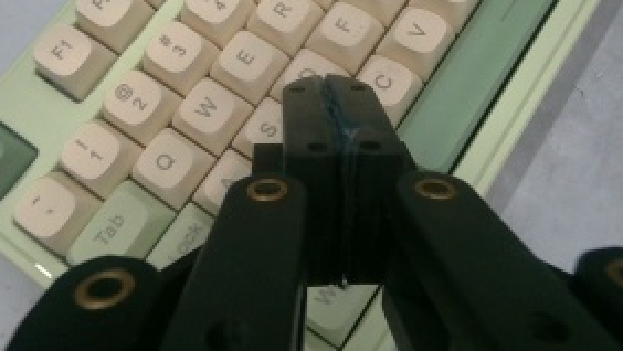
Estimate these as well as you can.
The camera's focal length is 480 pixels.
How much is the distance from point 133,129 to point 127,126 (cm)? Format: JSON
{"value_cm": 0.2}

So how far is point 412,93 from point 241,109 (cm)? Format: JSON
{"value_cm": 4.8}

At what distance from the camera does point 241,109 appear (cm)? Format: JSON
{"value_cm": 13.6}

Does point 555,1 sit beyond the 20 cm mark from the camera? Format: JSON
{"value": false}

